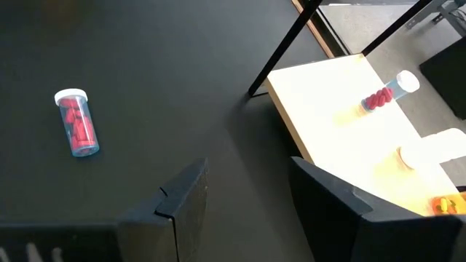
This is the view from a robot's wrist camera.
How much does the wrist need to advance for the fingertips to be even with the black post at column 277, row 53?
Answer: 171 mm.
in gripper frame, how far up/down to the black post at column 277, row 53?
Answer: 44 mm up.
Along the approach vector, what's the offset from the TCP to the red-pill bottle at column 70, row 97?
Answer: 123 mm.
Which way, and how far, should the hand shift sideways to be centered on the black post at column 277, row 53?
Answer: 38 mm right.
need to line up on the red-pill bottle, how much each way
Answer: 164 mm left and 6 mm up.
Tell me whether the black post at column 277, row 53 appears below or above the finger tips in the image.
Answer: Above.
